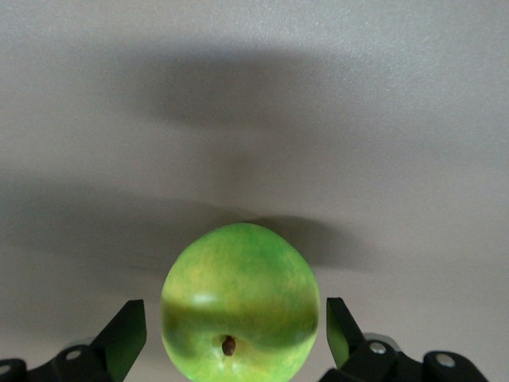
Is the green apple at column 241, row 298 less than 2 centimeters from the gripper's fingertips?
Nope.
